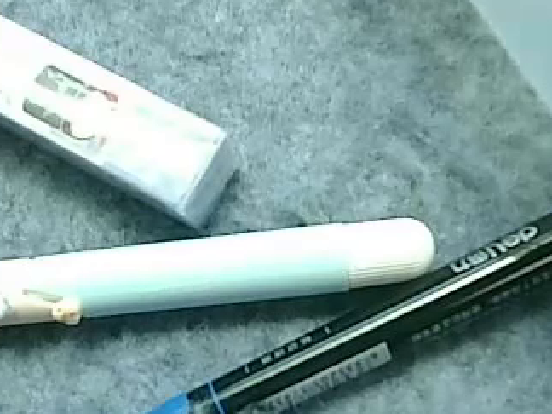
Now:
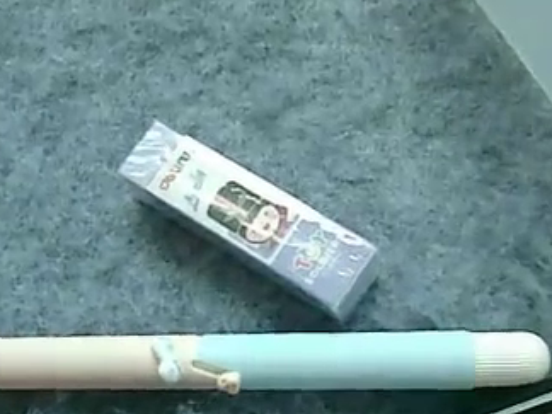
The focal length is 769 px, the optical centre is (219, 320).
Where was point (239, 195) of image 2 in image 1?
[59, 82]
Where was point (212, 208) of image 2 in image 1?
[27, 102]
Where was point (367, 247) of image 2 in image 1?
[215, 135]
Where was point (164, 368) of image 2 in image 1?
out of view
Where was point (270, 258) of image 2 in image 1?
[100, 157]
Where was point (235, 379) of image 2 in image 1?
[74, 306]
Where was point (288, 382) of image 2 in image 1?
[140, 304]
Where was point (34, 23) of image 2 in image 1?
out of view
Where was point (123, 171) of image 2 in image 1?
out of view
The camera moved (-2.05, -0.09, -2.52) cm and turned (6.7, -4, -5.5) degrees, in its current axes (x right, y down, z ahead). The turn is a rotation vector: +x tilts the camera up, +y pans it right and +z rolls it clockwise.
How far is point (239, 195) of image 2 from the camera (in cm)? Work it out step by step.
Match in image 1: (59, 82)
Lens distortion: small
Without the rotation = (59, 82) rotated by (-6.7, 4, 5.5) degrees = (136, 168)
Disparity in x = 136 − 239 = -103 px
Pixels from centre = 136 − 219 = -83 px
Depth = (focal length × move right − pixels from centre × move ahead) ÷ disparity = (769 × (-2.05) − (-83) × (-2.52)) ÷ (-103) = (-1576.45 − 209.16) ÷ (-103) = -1785.61 ÷ (-103) = 17.3 cm
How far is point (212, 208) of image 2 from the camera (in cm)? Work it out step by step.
Match in image 1: (27, 102)
Lens distortion: small
Without the rotation = (27, 102) rotated by (-6.7, 4, 5.5) degrees = (104, 185)
Disparity in x = 104 − 212 = -108 px
Pixels from centre = 104 − 219 = -115 px
Depth = (focal length × move right − pixels from centre × move ahead) ÷ disparity = (769 × (-2.05) − (-115) × (-2.52)) ÷ (-108) = (-1576.45 − 289.8) ÷ (-108) = -1866.25 ÷ (-108) = 17.3 cm
